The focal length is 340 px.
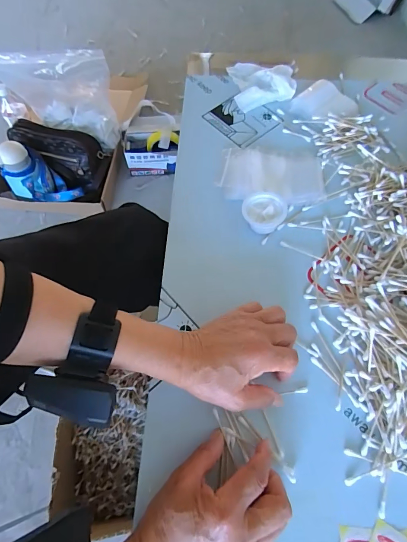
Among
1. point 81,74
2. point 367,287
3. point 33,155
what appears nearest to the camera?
point 367,287

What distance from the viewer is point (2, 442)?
0.742 m

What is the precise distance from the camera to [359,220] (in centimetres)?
43.0

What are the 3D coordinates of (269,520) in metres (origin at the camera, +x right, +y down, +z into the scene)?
(0.052, 0.195, 0.274)

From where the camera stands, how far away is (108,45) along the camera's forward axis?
129.9 cm

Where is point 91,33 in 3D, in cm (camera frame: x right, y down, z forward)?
(-45.0, -96.6, 133.7)

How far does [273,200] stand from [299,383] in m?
0.217

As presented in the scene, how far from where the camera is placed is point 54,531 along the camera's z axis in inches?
10.47

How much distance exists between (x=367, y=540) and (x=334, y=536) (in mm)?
29

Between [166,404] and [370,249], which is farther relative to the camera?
[370,249]

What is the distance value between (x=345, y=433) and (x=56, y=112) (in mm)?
1002

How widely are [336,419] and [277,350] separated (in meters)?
0.103

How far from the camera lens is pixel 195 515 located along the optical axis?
0.884 ft

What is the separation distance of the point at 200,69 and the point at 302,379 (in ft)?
1.698

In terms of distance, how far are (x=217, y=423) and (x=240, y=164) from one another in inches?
12.88

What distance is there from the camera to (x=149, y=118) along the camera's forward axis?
1.030 m

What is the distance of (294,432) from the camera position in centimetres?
34.7

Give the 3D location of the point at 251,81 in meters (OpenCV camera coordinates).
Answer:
(0.077, -0.306, 0.533)

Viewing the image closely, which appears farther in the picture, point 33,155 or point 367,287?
point 33,155

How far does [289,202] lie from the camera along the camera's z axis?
17.54 inches

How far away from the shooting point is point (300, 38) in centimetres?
145.0

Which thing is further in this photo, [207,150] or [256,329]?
[207,150]

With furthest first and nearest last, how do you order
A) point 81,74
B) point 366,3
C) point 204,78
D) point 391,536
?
1. point 366,3
2. point 81,74
3. point 204,78
4. point 391,536
